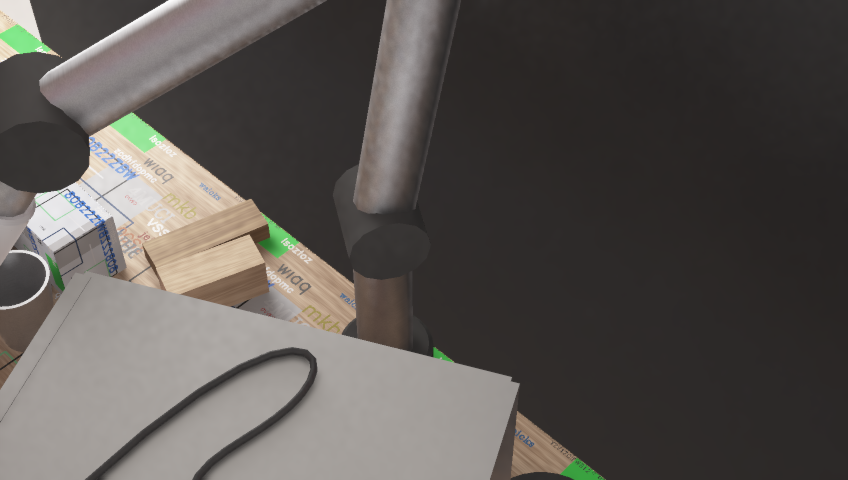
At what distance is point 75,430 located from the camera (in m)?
0.72

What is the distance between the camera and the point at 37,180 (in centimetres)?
84.1

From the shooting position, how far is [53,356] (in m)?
0.76

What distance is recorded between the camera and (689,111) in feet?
3.19

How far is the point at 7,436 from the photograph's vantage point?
718 mm

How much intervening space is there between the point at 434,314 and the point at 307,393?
0.73m

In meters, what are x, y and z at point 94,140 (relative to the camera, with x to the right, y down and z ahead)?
(-0.352, -0.106, 1.350)

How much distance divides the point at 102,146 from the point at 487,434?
76.1 cm

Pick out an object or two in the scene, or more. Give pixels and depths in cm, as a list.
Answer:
- cup (17, 289): 117.1 cm

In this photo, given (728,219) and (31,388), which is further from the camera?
(728,219)

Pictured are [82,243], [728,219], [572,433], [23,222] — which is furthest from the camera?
[572,433]

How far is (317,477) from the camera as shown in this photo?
2.298ft

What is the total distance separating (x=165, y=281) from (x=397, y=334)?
23.5cm

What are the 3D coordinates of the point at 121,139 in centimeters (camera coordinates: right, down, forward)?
(-32.4, -10.8, 135.1)

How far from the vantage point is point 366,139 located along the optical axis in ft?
3.06

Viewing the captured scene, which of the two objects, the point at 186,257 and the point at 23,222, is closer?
the point at 23,222

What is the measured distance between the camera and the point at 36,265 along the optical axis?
1.15 m

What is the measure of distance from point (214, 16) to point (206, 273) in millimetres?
416
